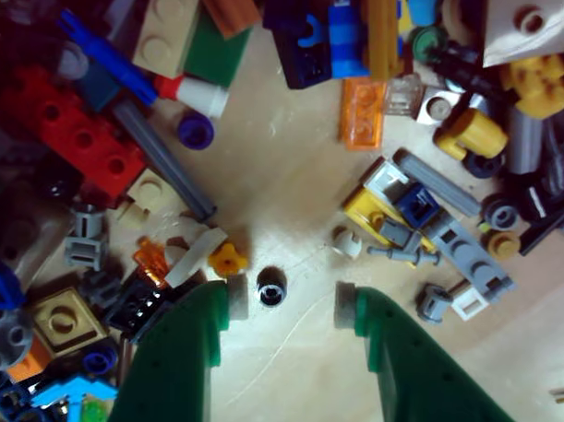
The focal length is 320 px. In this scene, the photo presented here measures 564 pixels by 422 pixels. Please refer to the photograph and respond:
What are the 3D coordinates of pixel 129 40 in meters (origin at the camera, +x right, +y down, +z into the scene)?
(-0.050, -0.057, 0.106)

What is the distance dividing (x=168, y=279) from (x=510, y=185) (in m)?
0.147

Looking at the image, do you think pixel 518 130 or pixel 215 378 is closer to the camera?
pixel 518 130

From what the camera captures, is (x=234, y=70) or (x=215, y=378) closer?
(x=234, y=70)

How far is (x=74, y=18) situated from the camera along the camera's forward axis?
101 millimetres

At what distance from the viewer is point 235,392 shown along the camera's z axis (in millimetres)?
171

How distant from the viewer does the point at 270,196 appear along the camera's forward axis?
0.444 feet

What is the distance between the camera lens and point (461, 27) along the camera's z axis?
10.8 centimetres

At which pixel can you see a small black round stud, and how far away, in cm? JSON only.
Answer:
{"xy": [271, 289], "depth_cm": 14.7}

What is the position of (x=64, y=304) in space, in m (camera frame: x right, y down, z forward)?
(-0.092, 0.040, 0.135)

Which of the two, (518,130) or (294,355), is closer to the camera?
(518,130)

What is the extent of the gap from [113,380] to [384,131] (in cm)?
16.7

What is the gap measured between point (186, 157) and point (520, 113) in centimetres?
12.4

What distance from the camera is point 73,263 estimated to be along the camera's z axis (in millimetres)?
131

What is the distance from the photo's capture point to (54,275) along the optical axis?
13.6cm

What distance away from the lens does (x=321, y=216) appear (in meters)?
0.138

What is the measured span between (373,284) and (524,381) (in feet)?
0.337

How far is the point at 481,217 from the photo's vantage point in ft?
0.457
